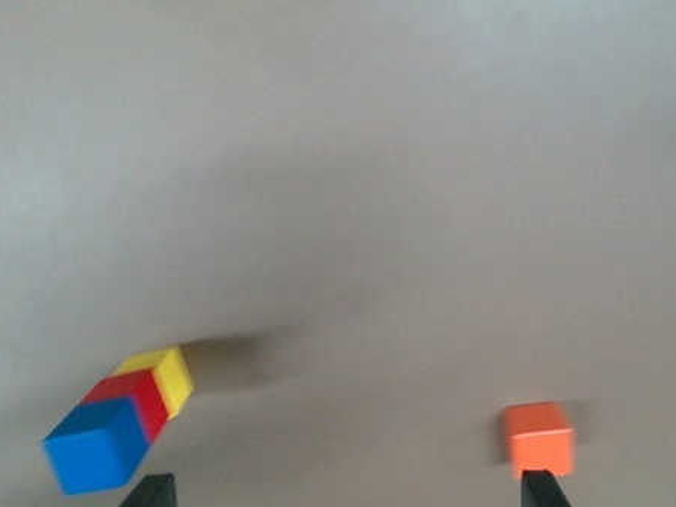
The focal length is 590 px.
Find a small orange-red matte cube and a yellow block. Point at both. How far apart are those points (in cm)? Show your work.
Small orange-red matte cube: pixel (540, 435), depth: about 53.0 cm
Yellow block: pixel (174, 379), depth: about 53.7 cm
Offset in the image plane: about 33.8 cm
Depth offset = 53.7 - 53.0 = 0.7 cm
Total distance = sqrt(offset in the image plane^2 + depth offset^2) = sqrt(33.8^2 + 0.7^2) = 33.8 cm
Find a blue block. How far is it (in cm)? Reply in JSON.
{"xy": [97, 447], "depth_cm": 42.4}
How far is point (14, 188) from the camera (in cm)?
50.9
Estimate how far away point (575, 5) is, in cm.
46.5
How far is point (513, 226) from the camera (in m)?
0.520
